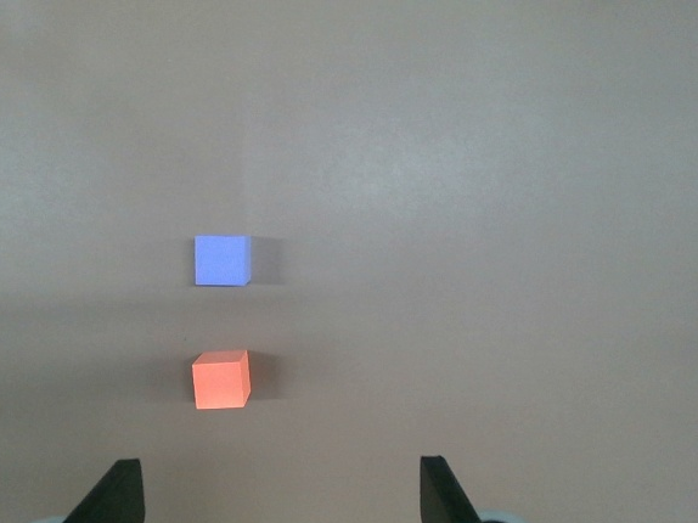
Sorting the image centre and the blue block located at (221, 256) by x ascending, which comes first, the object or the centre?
The object.

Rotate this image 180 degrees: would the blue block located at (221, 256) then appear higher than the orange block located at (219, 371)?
No.

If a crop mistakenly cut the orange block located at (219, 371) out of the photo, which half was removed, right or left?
Left.

